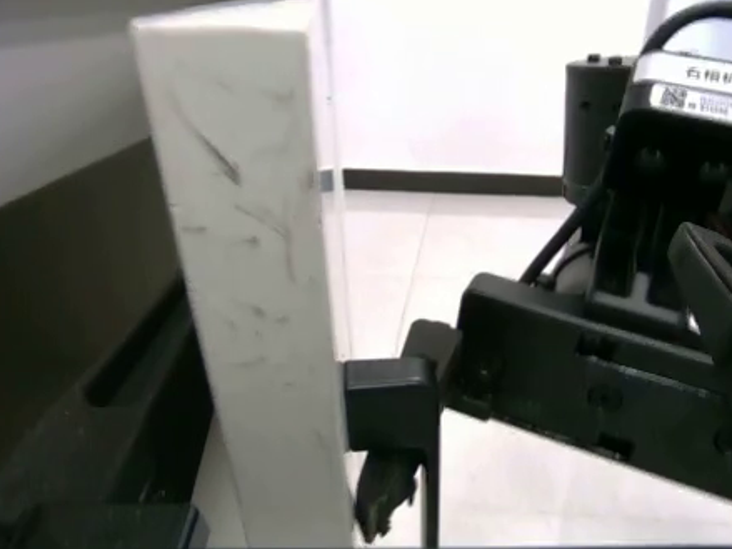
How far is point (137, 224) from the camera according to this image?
0.837ft

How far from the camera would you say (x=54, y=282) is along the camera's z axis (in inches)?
8.22

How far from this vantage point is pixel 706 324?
0.105 m

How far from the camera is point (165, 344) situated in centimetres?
9.4

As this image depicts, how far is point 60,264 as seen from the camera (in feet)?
0.694

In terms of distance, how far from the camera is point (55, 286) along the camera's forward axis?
0.209 m

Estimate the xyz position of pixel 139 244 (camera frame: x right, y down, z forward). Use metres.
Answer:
(-0.099, -0.013, 0.257)

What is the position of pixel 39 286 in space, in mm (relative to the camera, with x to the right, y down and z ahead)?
(-111, 4, 203)

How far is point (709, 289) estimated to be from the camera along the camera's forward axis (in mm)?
103

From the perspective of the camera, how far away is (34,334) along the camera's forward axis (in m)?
0.201

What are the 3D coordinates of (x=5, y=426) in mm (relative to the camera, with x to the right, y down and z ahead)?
(-118, 50, 196)

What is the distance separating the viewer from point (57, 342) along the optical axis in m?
0.210
